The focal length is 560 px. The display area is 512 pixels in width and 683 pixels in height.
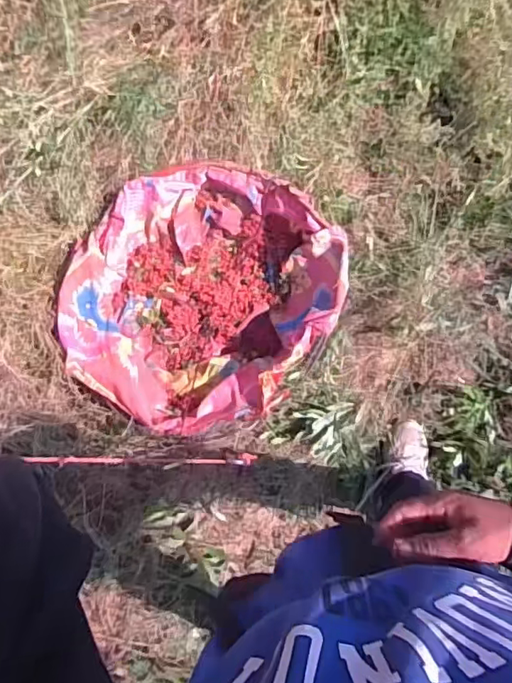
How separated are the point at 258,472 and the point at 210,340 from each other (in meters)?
0.338

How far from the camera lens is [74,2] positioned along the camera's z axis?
138.1cm

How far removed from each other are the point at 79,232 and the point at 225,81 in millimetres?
514

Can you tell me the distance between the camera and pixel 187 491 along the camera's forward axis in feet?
4.121

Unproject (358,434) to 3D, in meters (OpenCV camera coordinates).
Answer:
(0.241, 0.218, 1.303)

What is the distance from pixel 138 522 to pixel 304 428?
1.421ft

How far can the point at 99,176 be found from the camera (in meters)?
1.345

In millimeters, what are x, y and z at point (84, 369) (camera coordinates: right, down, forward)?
(-384, 62, 1248)

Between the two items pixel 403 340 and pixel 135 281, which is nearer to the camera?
pixel 403 340

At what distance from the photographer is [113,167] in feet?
4.394

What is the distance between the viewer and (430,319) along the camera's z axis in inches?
50.86

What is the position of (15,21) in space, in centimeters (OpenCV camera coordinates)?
(-60.4, -80.4, 140.3)

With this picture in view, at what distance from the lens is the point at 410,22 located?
4.703ft

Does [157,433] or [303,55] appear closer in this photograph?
[157,433]

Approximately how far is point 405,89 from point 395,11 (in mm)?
210

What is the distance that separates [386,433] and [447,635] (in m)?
1.041

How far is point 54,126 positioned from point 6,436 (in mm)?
731

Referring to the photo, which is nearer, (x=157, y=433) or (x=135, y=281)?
(x=157, y=433)

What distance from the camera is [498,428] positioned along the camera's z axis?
1300 mm

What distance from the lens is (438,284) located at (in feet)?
4.255

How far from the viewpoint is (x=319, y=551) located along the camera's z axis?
541 mm
